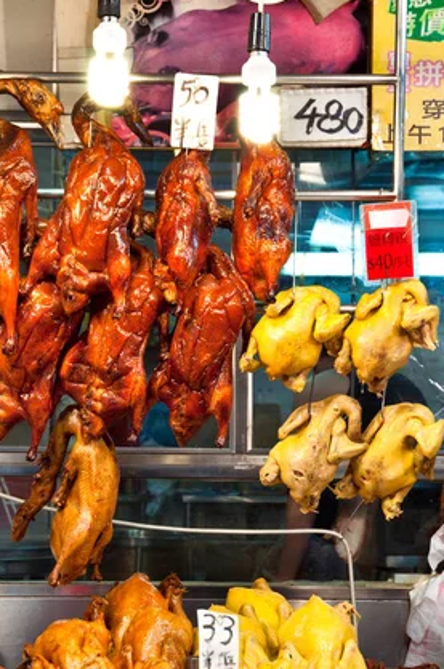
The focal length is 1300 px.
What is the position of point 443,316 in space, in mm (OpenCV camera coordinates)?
(920, -76, 5415)

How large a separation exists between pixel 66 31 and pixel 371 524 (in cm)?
230

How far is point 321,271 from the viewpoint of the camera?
542 cm

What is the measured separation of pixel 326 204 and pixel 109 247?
7.27 ft

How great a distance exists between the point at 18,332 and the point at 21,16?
2173 mm

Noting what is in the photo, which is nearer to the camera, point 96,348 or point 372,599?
point 96,348

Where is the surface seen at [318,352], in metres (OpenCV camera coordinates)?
(0.25, 0.05, 3.42)

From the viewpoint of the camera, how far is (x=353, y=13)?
5054 millimetres

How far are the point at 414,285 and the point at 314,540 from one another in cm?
208

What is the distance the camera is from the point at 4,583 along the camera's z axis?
4818 mm

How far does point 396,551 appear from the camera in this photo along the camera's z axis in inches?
210

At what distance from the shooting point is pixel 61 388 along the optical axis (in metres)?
3.53

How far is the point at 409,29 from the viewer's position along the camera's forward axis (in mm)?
5030

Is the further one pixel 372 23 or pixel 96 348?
pixel 372 23

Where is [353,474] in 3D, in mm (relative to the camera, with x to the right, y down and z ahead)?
(354, 378, 3490)

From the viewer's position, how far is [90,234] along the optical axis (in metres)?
3.28

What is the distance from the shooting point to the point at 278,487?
5377mm

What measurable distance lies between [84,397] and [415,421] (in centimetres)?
87

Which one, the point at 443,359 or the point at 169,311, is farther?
the point at 443,359

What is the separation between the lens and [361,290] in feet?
17.7

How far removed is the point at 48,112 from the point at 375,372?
43.3 inches
